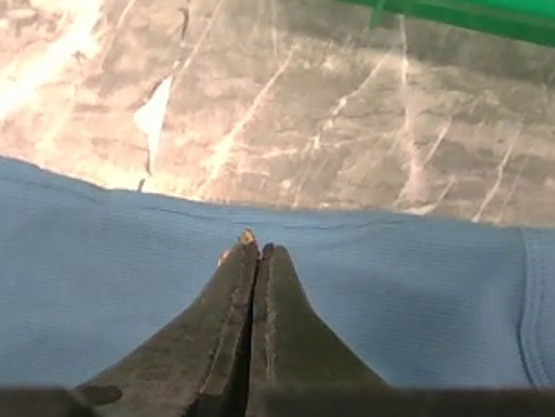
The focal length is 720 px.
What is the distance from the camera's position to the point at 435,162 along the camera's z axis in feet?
0.809

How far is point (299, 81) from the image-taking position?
24.9 cm

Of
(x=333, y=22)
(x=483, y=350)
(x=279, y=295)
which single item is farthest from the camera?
(x=333, y=22)

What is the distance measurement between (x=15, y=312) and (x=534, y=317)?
0.558 feet

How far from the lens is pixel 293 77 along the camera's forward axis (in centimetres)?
24.9

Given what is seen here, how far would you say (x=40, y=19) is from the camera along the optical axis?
0.252 meters

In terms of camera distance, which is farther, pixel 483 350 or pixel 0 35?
pixel 0 35

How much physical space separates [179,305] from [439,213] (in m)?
0.093

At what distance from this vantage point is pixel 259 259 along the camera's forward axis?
138 millimetres

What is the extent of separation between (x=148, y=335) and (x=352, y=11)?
0.433ft

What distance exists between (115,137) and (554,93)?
15.4 centimetres

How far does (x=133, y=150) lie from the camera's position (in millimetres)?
248

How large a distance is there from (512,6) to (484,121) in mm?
65

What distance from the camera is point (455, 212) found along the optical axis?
0.804 feet

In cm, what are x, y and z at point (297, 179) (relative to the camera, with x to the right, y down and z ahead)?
(0.7, -1.0, 24.7)

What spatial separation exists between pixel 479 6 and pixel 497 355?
11.1 cm

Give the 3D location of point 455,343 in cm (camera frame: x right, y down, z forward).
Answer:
(5.7, 4.3, 22.9)

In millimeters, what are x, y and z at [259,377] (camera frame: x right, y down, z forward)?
(-2, 19, 82)

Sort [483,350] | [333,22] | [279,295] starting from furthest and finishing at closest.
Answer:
[333,22] → [483,350] → [279,295]

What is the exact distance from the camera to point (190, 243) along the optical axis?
0.243 m

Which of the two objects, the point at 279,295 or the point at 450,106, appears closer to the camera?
the point at 279,295

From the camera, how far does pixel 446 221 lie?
24.2 cm
